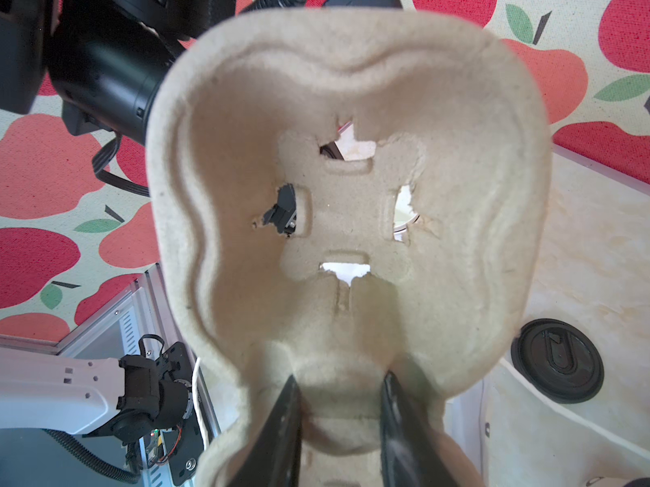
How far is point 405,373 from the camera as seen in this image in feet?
0.298

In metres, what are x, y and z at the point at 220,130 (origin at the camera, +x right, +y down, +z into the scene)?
(-0.030, -0.030, 0.078)

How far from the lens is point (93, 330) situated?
622 mm

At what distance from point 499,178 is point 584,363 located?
0.379 meters

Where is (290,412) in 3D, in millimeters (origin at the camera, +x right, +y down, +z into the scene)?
(-9, 44, 79)

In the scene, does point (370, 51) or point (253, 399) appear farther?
point (253, 399)

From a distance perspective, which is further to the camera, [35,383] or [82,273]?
[82,273]

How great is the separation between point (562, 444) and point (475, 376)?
36.2 cm

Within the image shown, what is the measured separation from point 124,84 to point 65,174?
0.459 metres

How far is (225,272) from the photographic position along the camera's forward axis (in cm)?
8.5

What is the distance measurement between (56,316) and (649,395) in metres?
0.979

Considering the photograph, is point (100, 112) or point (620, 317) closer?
point (100, 112)

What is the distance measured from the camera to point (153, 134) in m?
0.068

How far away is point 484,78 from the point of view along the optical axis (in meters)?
0.061

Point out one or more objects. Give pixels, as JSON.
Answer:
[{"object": "tan pulp two-cup carrier", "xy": [347, 169]}]

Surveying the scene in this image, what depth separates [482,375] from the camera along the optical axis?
81 millimetres

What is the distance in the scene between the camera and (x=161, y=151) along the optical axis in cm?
6.9

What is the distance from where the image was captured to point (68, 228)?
0.510 meters
